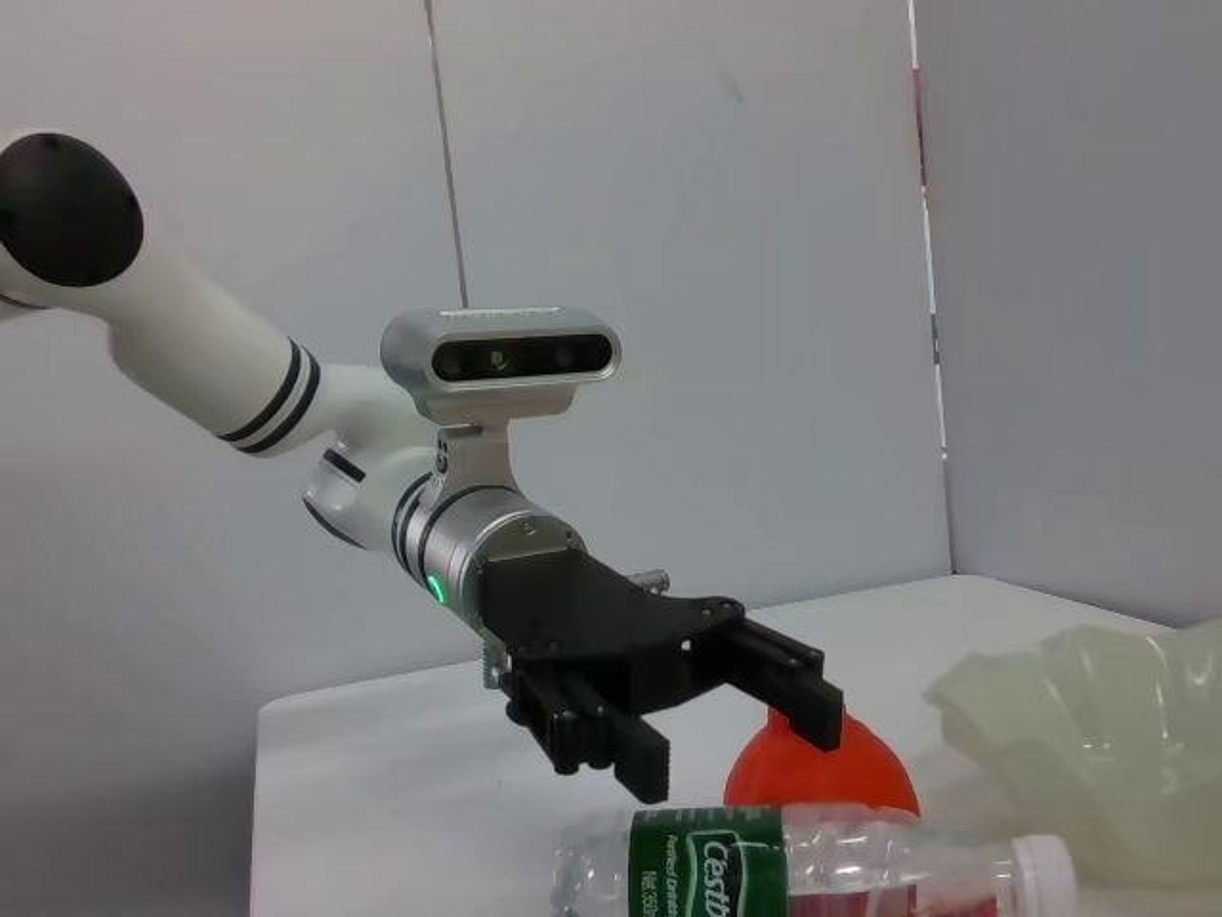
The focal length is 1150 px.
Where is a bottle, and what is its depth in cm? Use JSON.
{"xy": [795, 860], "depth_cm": 39.0}
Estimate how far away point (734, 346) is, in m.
0.959
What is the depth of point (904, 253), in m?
0.997
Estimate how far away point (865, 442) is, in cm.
100.5
